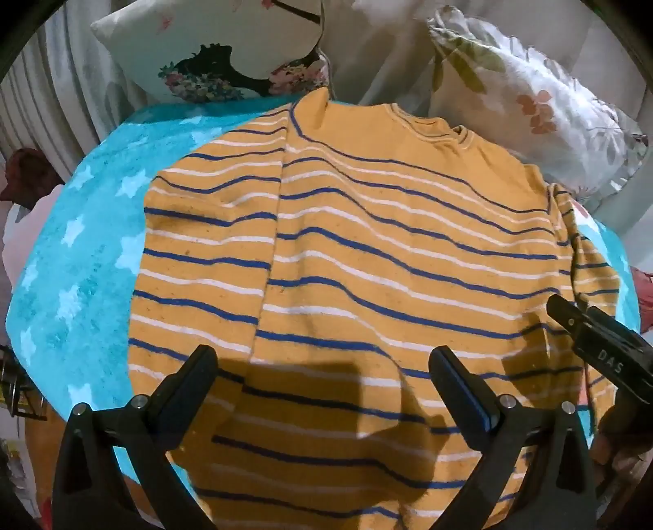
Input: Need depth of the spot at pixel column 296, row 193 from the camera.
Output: 195 mm
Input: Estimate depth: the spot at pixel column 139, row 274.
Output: 169 mm
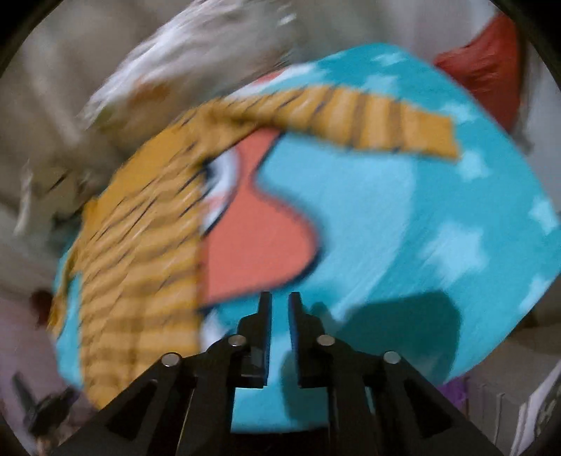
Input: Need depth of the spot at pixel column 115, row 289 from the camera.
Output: 257 mm
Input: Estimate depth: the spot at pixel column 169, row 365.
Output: 60 mm
